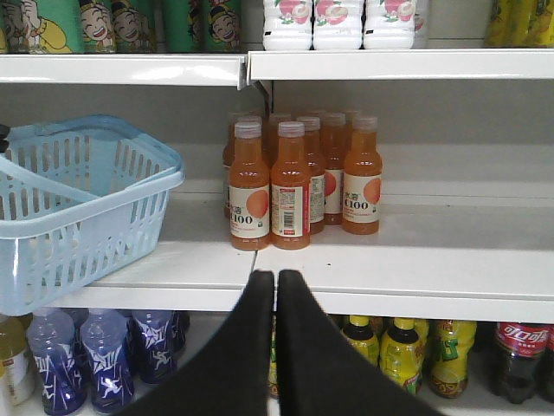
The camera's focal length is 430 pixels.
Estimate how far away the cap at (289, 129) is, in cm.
62.8
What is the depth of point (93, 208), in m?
0.509
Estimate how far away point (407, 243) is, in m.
0.694
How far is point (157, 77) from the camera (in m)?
0.482
